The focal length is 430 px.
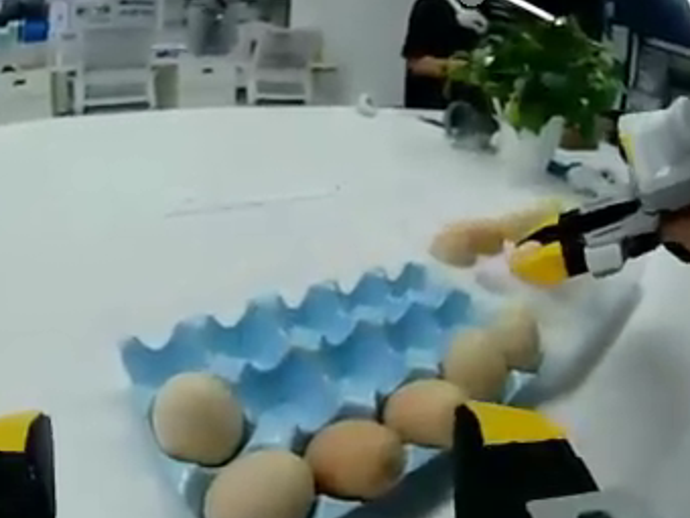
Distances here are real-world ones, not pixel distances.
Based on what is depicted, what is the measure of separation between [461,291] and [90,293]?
28.3 cm

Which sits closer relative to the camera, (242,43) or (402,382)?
(402,382)

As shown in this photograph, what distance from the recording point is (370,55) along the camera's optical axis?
2960 millimetres

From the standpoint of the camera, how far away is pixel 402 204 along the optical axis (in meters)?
0.560

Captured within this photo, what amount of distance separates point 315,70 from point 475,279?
2930mm

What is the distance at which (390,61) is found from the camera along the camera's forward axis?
304.0 cm

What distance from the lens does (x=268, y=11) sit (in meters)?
5.635

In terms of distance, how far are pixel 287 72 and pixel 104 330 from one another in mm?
2798

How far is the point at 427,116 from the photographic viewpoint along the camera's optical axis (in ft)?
4.070

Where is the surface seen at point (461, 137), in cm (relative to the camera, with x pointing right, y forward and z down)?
(28.4, 96.6, -27.5)

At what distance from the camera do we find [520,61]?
2.419 feet

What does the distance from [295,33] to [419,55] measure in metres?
1.544

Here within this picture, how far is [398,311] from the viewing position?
0.294 meters

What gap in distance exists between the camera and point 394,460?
167 millimetres

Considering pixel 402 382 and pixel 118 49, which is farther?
pixel 118 49

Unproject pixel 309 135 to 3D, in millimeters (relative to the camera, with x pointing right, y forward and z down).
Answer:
(-67, 841, -247)

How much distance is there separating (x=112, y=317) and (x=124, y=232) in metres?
0.140

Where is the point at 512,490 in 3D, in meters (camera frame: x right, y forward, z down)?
(0.038, 0.077, 0.048)

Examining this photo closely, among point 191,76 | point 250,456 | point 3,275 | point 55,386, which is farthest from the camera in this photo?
point 191,76

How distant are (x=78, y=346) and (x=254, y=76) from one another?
8.832ft

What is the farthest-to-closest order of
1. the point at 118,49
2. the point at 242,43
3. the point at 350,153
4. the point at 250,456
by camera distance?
the point at 242,43 → the point at 118,49 → the point at 350,153 → the point at 250,456

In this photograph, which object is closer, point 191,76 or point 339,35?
point 191,76

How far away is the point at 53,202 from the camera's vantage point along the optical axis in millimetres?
415
